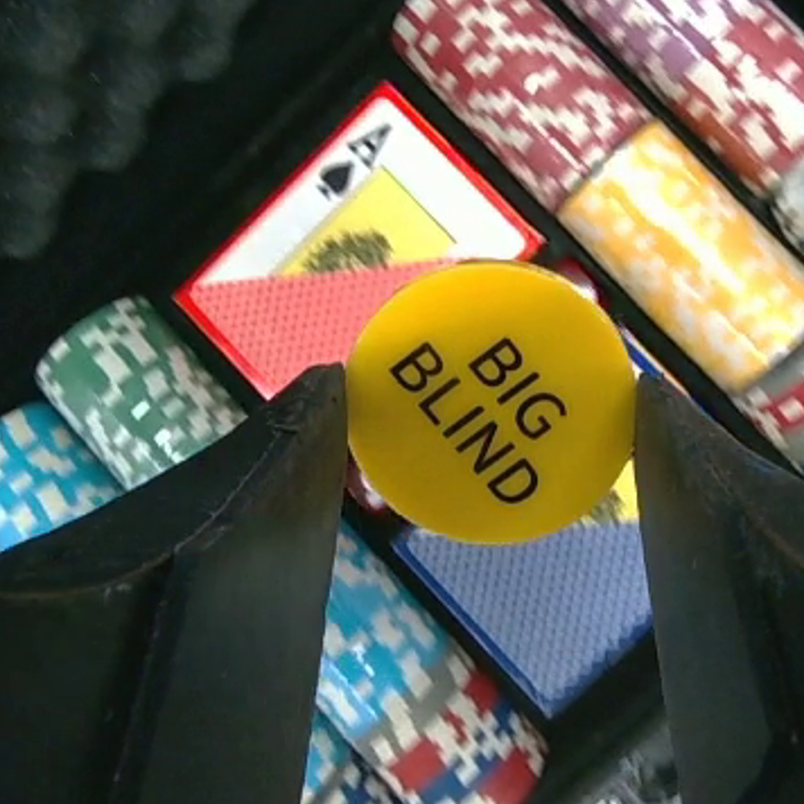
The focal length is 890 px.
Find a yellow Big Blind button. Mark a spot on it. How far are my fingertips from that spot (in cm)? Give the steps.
Where the fingertips would meet: at (491, 395), depth: about 14.9 cm
Yellow Big Blind button: at (491, 380), depth: about 14.3 cm
Ahead = object depth - fingertip depth = 14.3 - 14.9 = -0.6 cm
Right of the fingertips: about 0.0 cm
Down from the fingertips: about -0.3 cm
Distance = sqrt(ahead^2 + right^2 + down^2) = sqrt((-0.6)^2 + 0.0^2 + (-0.3)^2) = 0.7 cm
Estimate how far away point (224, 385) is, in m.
0.26
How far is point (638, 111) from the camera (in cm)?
23.7
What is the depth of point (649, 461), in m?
0.12
